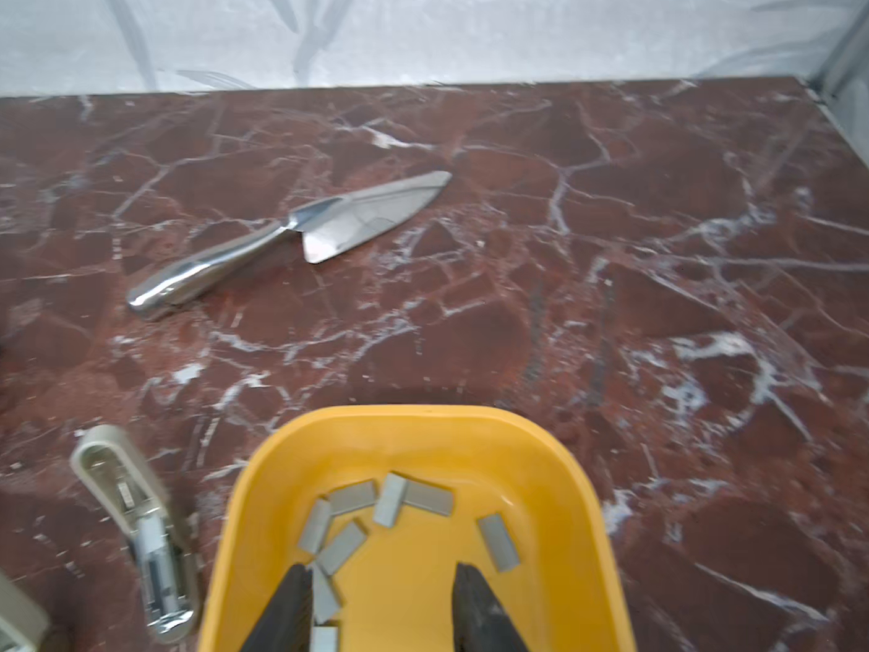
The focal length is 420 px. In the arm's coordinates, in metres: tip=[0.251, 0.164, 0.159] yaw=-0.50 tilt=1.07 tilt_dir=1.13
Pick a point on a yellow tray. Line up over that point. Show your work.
Yellow tray: pixel (409, 414)
Spot straight below the gripper: (404, 619)
Gap right in the picture ~ 0.009 m
Gap up in the picture ~ 0.079 m
Picture right, in the arm's axes = (cos(yaw), sin(yaw)) = (cos(-0.50), sin(-0.50)) = (0.878, -0.479)
Picture up, in the arm's axes = (-sin(yaw), cos(yaw)) = (0.479, 0.878)
Move = gap right * picture right + gap up * picture up = 0.009 * (0.878, -0.479) + 0.079 * (0.479, 0.878) = (0.046, 0.065) m
Target = tip + move = (0.251, 0.164) + (0.046, 0.065) = (0.297, 0.229) m
Length of the move = sqrt(0.046**2 + 0.065**2) = 0.080 m
Lined up to begin with (within 0.02 m)? 0.080 >= 0.02, so no
